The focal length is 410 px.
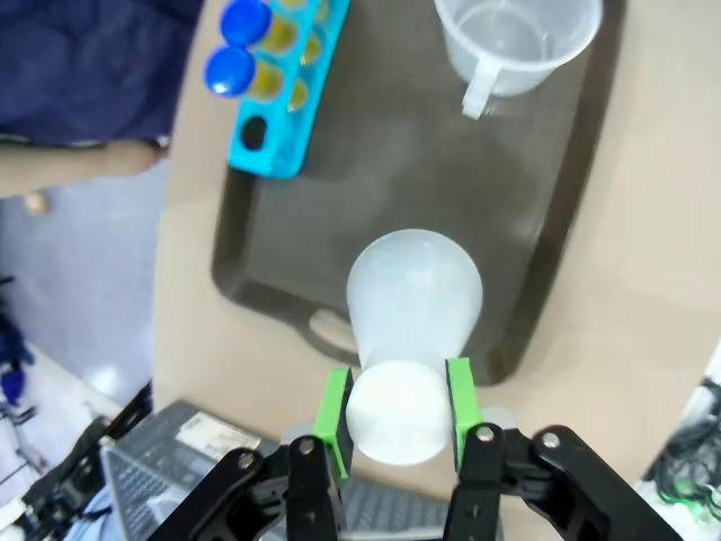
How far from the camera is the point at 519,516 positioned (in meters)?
0.40

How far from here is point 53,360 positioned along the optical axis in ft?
6.23

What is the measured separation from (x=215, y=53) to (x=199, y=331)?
0.972 ft

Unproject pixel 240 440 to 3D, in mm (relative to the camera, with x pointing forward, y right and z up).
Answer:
(417, -137, -181)

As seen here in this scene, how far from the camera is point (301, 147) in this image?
0.32m

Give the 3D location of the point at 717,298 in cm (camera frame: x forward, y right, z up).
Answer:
(28.9, 34.2, -2.0)

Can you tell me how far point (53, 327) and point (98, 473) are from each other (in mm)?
1285

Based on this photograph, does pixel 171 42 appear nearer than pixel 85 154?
Yes

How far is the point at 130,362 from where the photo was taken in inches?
67.27

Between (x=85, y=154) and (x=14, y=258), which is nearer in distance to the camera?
(x=85, y=154)

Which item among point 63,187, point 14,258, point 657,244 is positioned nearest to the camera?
point 657,244

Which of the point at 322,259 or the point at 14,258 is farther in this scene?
the point at 14,258

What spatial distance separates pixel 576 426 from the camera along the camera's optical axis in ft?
1.17

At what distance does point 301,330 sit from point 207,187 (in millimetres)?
167

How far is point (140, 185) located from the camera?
1.44 metres

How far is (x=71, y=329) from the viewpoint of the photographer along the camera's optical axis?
177.2 centimetres

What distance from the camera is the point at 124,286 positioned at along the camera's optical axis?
159.0 centimetres

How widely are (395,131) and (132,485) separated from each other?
1.621 feet

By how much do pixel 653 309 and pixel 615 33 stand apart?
9.55 inches

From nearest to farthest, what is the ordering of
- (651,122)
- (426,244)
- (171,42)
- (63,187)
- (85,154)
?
(426,244), (651,122), (171,42), (85,154), (63,187)

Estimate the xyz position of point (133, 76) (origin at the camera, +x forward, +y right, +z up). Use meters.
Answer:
(0.356, -0.249, 0.218)

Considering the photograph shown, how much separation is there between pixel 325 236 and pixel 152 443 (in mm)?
280

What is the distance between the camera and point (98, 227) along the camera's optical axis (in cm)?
154.6
